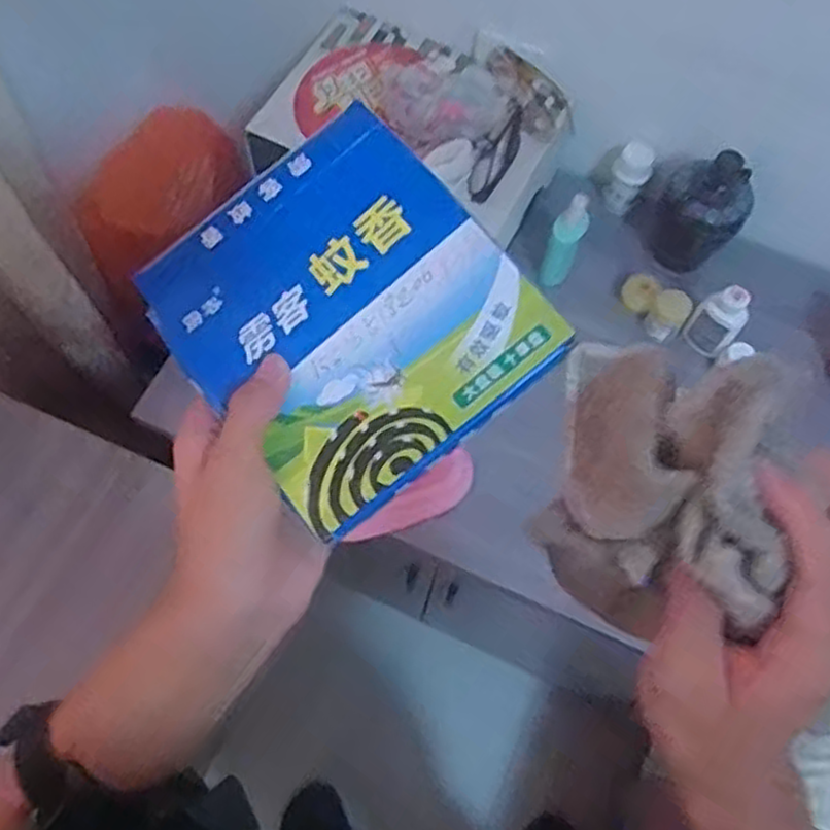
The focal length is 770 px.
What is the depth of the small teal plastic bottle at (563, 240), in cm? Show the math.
Opposite edges: (585, 193), (544, 287)
True span ≈ 12.2 cm
Span in the image = √((585 - 544)² + (287 - 193)²) = 103 px
Distance from the camera = focal length · true span / span in the image = 770 · 12.2 / 103 = 91.2 cm
